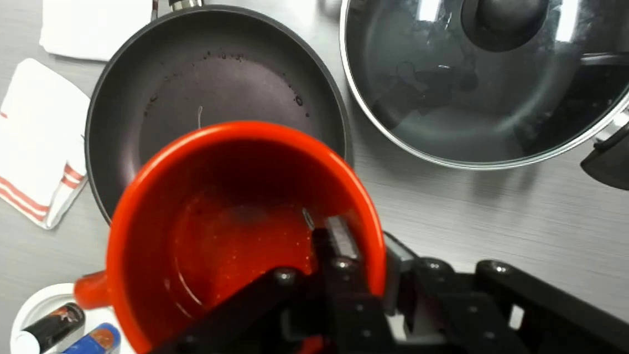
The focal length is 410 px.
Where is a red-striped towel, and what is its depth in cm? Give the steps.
Pixel: (25, 155)
Endpoints: (1, 198), (77, 88)
Size in the image = √((77 - 1)² + (198 - 88)²) = 134 px
Actual size ≈ 19.2 cm
Distance from the camera = focal length × actual size / size in the image = 410 × 19.2 / 134 = 58.7 cm
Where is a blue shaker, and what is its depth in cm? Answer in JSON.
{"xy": [86, 352], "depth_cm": 48.7}
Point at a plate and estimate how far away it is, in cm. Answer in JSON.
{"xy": [43, 297], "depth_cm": 57.3}
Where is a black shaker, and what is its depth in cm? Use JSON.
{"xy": [53, 327], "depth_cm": 51.7}
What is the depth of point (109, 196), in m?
0.511
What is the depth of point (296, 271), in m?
0.121
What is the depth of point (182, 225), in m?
0.201
